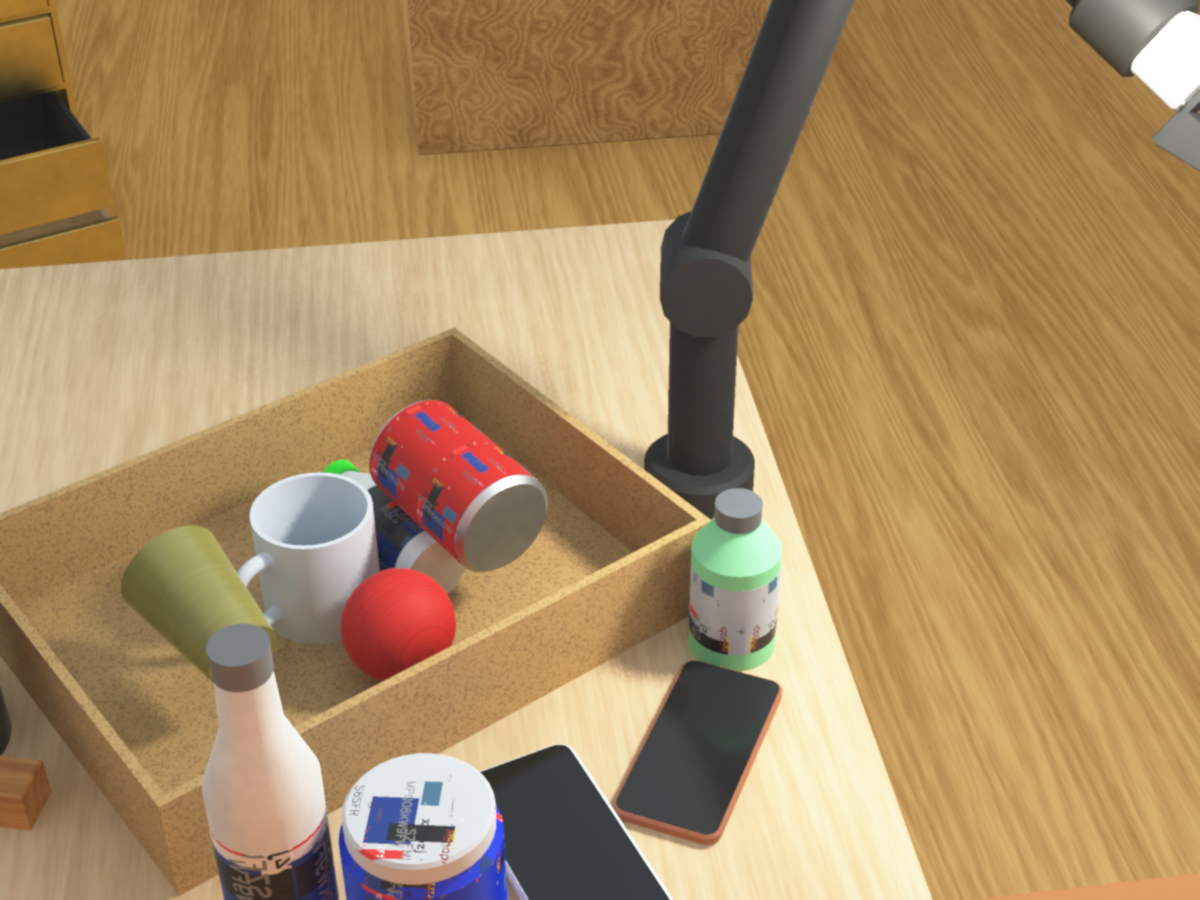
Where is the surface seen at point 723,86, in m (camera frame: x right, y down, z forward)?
(0.213, -0.626, 3.062)

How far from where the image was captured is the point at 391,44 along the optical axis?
11.270ft

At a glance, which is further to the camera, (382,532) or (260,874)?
(382,532)

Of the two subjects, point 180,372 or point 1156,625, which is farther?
point 1156,625

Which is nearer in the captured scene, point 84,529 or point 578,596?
point 578,596

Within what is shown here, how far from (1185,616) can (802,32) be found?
126.8 cm

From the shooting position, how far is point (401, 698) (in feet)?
3.47

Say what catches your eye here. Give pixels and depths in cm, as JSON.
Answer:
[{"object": "cup", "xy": [189, 592], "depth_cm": 107.6}, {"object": "can", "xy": [458, 485], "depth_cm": 113.8}]

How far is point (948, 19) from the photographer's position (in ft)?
11.53

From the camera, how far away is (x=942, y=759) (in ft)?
6.32

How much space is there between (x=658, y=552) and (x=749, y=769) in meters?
0.15

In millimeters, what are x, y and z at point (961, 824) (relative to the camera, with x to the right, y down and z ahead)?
(377, 391, 1853)

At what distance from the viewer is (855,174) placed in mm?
2998

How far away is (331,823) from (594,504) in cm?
32.2

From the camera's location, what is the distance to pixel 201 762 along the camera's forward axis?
3.599ft

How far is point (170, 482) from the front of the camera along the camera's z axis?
1.25m

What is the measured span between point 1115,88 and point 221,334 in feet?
7.36

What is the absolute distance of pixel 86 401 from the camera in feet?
4.64
